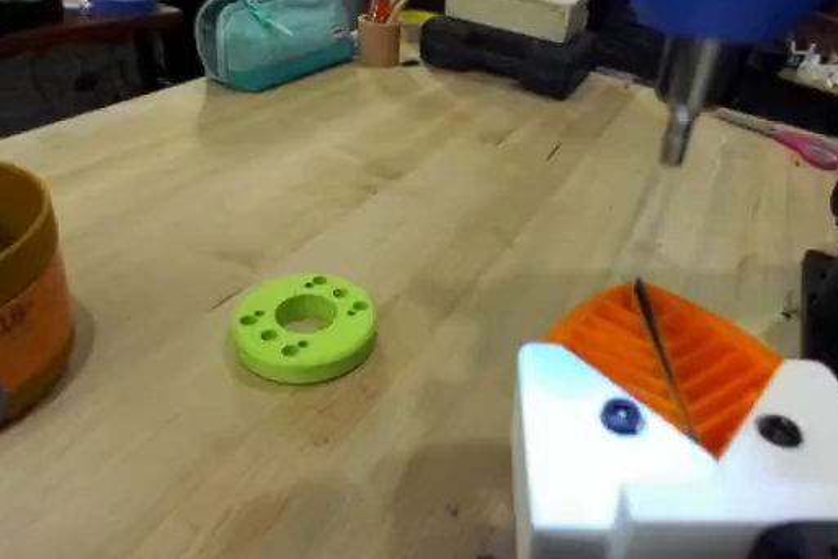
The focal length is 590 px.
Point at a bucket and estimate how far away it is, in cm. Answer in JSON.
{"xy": [8, 298], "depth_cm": 26.9}
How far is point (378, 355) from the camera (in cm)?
37.7
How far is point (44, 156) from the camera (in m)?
0.511
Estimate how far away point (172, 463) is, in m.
0.295
